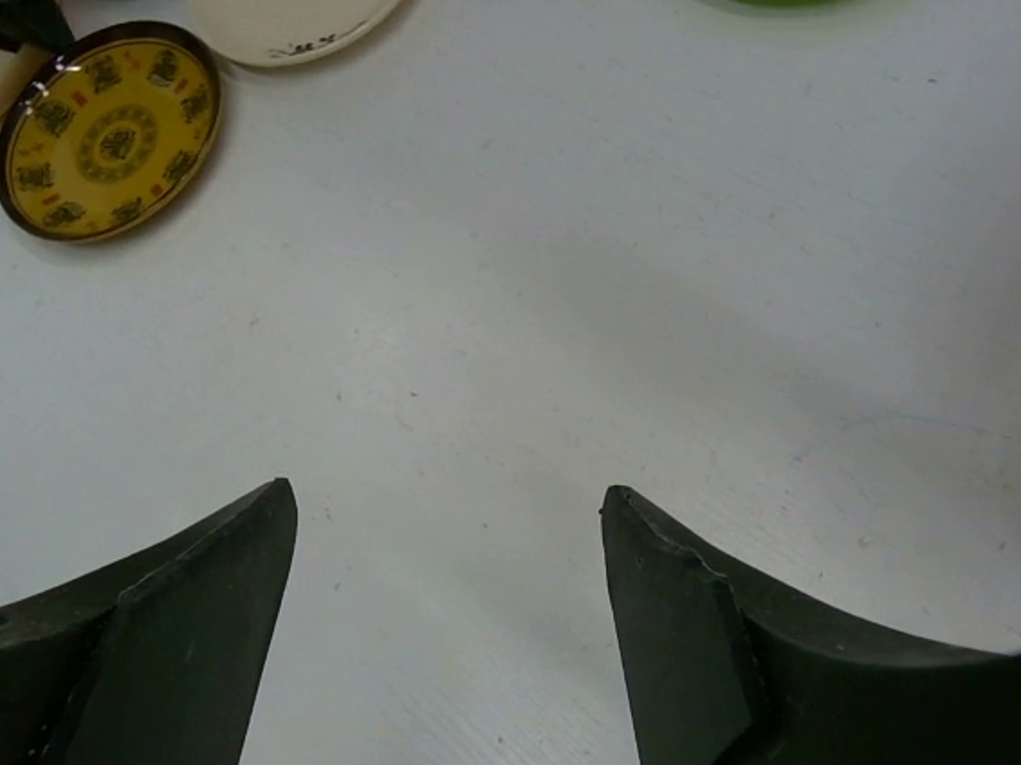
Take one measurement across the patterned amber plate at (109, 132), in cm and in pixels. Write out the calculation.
Actual size ≈ 15.2 cm
Edges: (17, 223), (199, 40)
Apparent size = √((199 - 17)² + (223 - 40)²) = 258 px
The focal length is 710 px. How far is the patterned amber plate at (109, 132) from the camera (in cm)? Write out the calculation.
Depth = focal length · actual size / apparent size = 710 · 15.2 / 258 = 41.8 cm
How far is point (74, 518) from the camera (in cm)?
35.5
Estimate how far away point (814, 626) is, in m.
0.079
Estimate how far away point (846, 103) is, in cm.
32.5
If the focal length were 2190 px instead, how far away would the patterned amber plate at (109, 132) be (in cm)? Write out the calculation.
Depth = focal length · actual size / apparent size = 2190 · 15.2 / 258 = 129.0 cm
